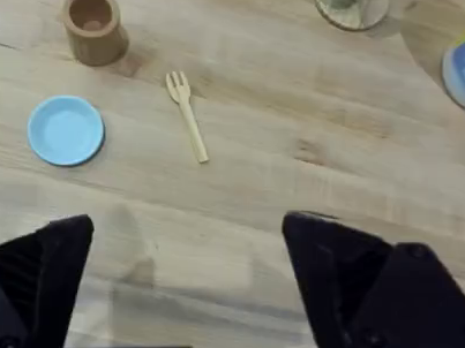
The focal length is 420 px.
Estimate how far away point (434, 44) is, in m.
0.552
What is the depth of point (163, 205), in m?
0.457
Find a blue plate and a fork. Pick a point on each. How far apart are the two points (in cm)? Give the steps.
Blue plate: at (65, 125), depth ≈ 45.8 cm
Fork: at (177, 84), depth ≈ 48.4 cm
Difference in the image plane ≈ 13.1 cm
Depth difference = 48.4 − 45.8 = 2.6 cm
Distance = √(difference in the image plane² + depth difference²) = √(13.1² + 2.6²) = 13.4 cm
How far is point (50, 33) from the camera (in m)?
0.483
